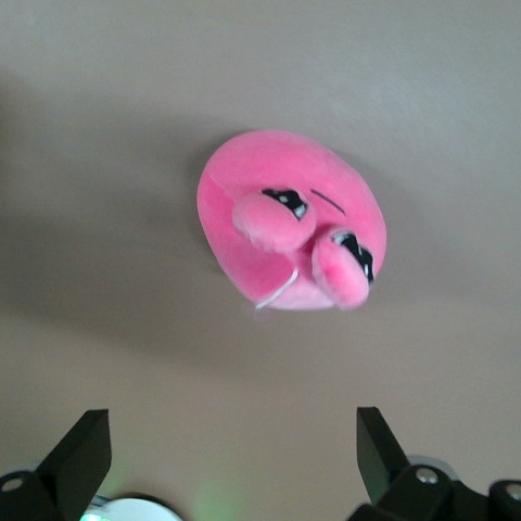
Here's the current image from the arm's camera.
breadth of the toy - 16.4 centimetres.
the toy distance from lens - 27.4 centimetres.
